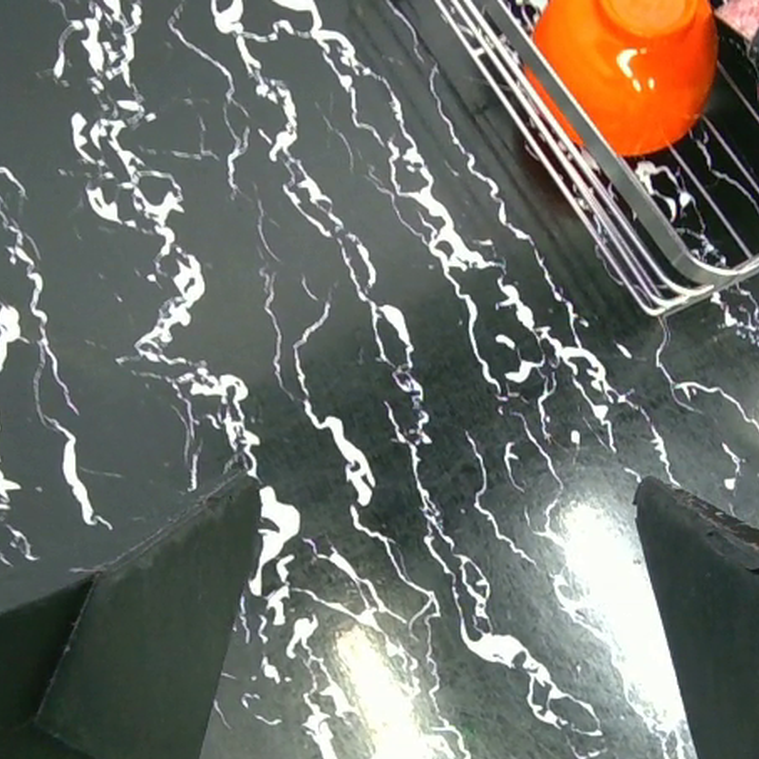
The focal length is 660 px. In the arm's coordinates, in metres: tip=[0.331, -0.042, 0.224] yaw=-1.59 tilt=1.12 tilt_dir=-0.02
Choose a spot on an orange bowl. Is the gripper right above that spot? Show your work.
Orange bowl: pixel (635, 59)
Going straight down, the gripper lands at: (448, 541)
Offset right in the image ≈ 0.093 m
Offset up in the image ≈ 0.243 m
Image right, in the arm's axes = (cos(yaw), sin(yaw)) = (cos(-1.59), sin(-1.59)) = (-0.019, -1.000)
Image up, in the arm's axes = (-sin(yaw), cos(yaw)) = (1.000, -0.019)
Move = offset right × image right + offset up × image up = 0.093 × (-0.019, -1.000) + 0.243 × (1.000, -0.019) = (0.241, -0.098) m
Target = tip + move = (0.331, -0.042) + (0.241, -0.098) = (0.572, -0.140) m
Length of the move = √(0.241² + (-0.098)²) = 0.260 m
Lined up (within 0.02 m)? 0.260 ≥ 0.02, so no
